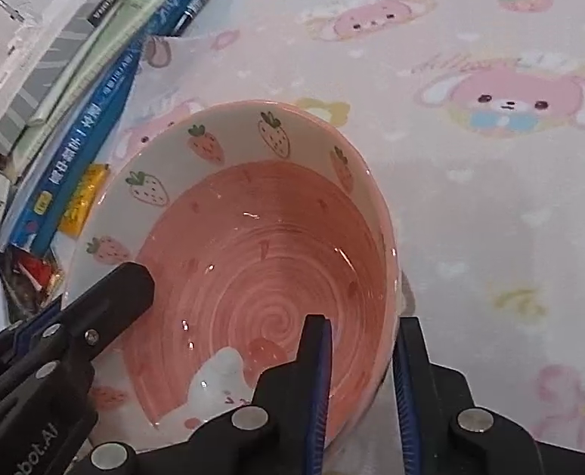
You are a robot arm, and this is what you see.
The distance between the lens and pixel (260, 79) is 28.1 centimeters.
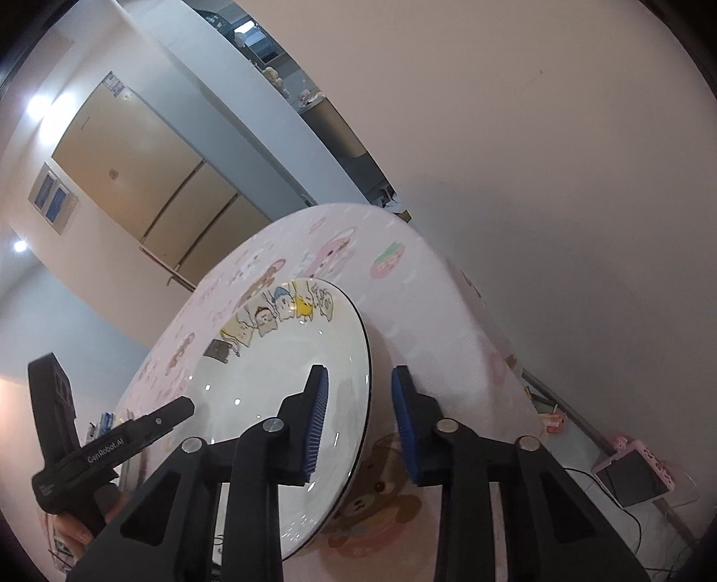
The distance between the lens and pixel (462, 169) is 28.4 centimeters.
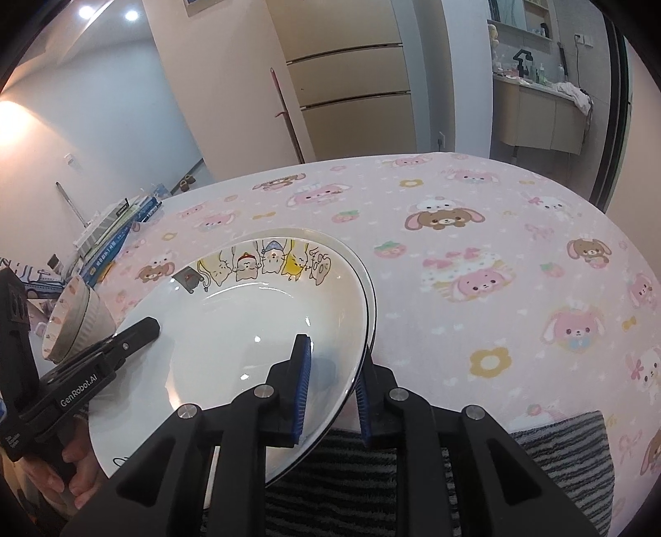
The distance between the lens and pixel (423, 295) is 20.8 centimeters.
